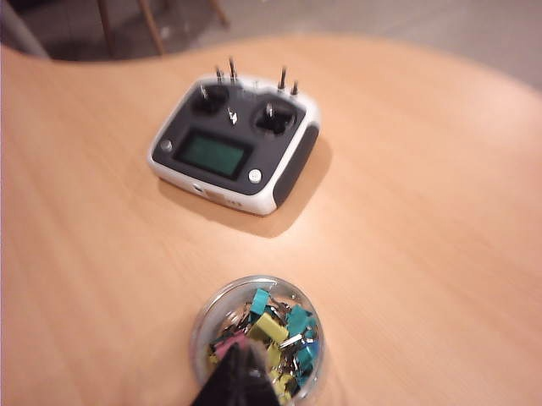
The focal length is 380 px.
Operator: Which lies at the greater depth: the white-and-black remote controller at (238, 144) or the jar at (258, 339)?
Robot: The white-and-black remote controller, by depth.
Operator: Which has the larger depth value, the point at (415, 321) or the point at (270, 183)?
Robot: The point at (270, 183) is more distant.
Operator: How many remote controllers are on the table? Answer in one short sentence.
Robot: There is one remote controller on the table.
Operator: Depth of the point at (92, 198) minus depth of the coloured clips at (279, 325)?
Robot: Around 15.6cm deeper.
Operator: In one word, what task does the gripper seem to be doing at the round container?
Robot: Grasping
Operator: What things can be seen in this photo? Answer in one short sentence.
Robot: A white-and-black remote controller and a clear round container of colourful clips are on a wooden table, with a dark gripper at the bottom edge.
